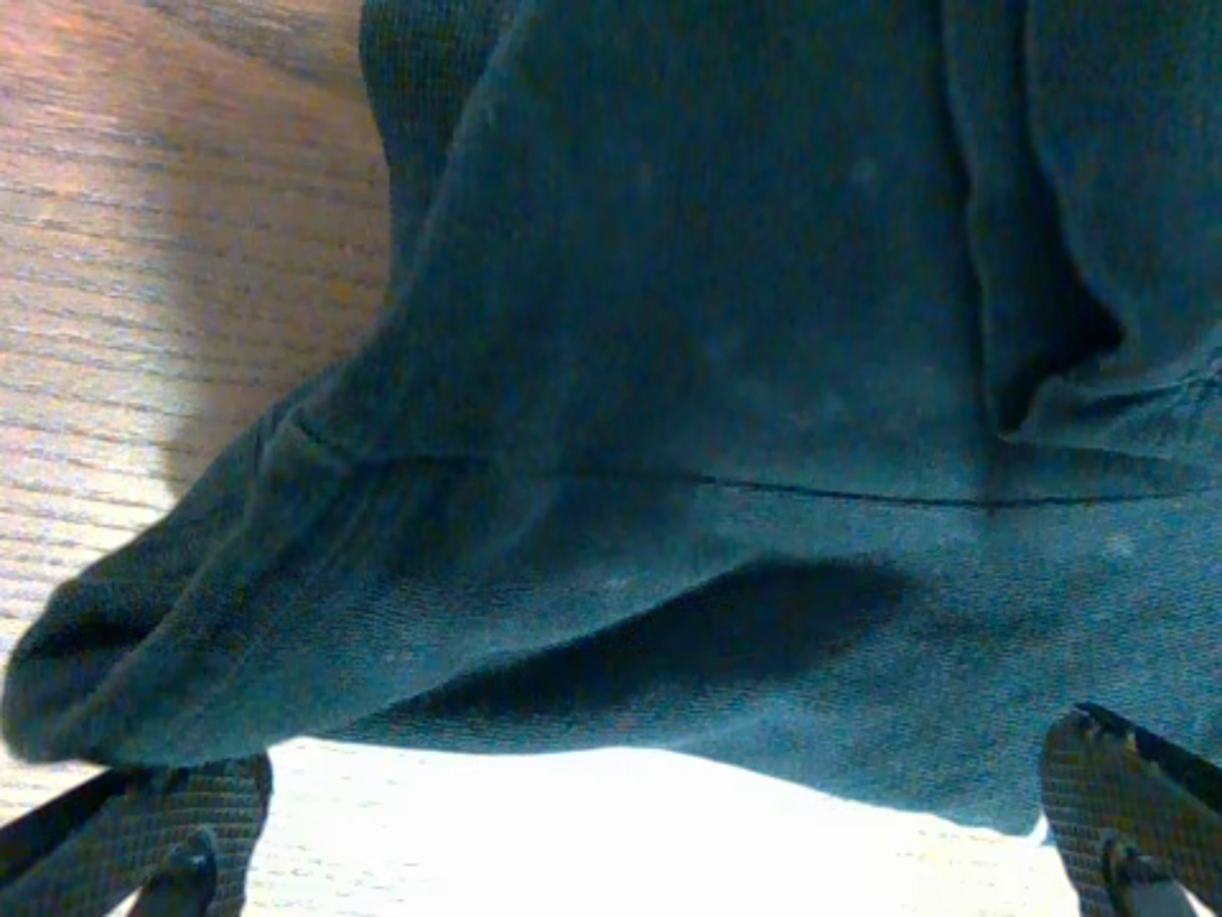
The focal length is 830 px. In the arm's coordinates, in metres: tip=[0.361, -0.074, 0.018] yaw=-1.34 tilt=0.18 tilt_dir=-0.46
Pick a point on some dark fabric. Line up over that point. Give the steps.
Dark fabric: pixel (892, 419)
Going straight down, the gripper lands at: (630, 638)
Error right in the image ≈ 0.035 m
Error up in the image ≈ 0.033 m
Image right, in the arm's axes = (cos(yaw), sin(yaw)) = (cos(-1.34), sin(-1.34)) = (0.229, -0.973)
Image up, in the arm's axes = (-sin(yaw), cos(yaw)) = (0.973, 0.229)
Move = error right · image right + error up · image up = 0.035 · (0.229, -0.973) + 0.033 · (0.973, 0.229) = (0.040, -0.026) m
Goal = tip + move = (0.361, -0.074) + (0.040, -0.026) = (0.401, -0.100) m
Length of the move = √(0.040² + (-0.026)²) = 0.048 m
Already lined up (within 0.02 m)? 0.048 ≥ 0.02, so no
